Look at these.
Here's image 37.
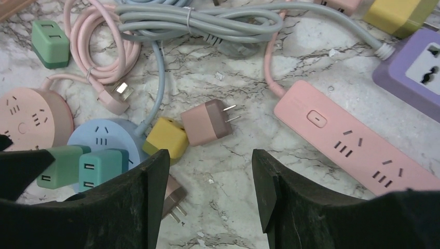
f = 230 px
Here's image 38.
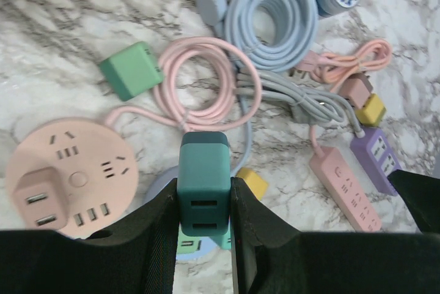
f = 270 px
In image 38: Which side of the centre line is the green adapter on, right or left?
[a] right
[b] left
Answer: b
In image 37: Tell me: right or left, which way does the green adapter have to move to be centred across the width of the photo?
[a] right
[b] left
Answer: a
